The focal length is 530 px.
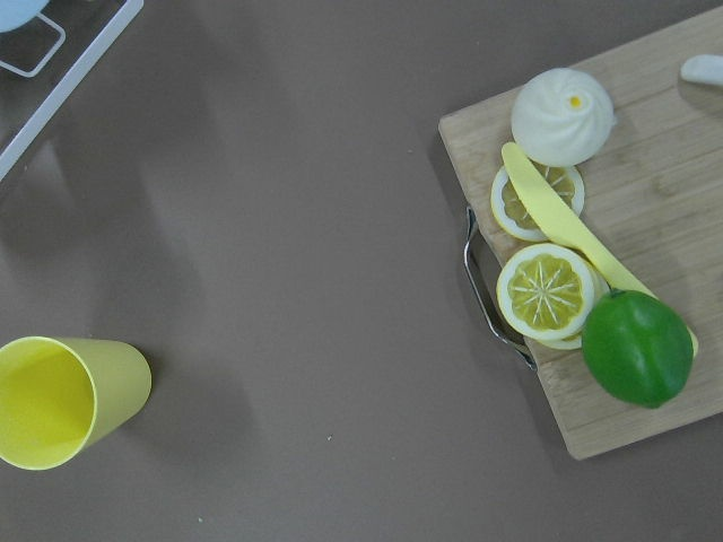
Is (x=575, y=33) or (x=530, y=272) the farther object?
(x=575, y=33)

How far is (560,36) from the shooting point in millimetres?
356

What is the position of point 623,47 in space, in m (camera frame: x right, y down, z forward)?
(0.168, -0.146, 0.337)

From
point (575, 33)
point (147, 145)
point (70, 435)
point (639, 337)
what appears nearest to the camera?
point (639, 337)

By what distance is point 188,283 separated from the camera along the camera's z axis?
0.371m

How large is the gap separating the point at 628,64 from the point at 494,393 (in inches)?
9.02

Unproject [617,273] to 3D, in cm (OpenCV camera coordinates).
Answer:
(15.6, 0.0, 32.1)

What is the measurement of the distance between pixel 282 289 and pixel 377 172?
0.342 feet

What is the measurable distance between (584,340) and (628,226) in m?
0.084

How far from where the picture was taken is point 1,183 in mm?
391

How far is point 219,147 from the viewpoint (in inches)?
14.77

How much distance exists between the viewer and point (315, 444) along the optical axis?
35.6cm

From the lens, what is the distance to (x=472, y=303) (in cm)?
35.0

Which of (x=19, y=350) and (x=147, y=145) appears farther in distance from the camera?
(x=147, y=145)

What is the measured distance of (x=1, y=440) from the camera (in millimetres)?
298

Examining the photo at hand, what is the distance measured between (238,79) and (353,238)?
142mm

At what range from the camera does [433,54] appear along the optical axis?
363 mm

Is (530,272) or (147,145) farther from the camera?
(147,145)

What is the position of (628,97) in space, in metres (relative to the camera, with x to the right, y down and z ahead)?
(0.170, -0.113, 0.335)

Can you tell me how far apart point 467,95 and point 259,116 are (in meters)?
0.146

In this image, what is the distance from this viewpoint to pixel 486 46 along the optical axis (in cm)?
36.0

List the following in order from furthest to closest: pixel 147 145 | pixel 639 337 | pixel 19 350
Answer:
pixel 147 145 > pixel 19 350 > pixel 639 337

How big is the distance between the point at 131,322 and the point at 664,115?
38.2cm
